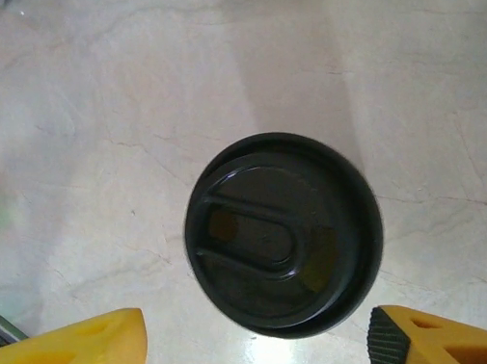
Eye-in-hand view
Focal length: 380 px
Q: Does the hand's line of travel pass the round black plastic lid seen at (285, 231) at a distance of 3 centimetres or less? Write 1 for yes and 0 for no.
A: 1
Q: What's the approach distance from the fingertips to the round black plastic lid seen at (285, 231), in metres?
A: 0.058 metres or so.
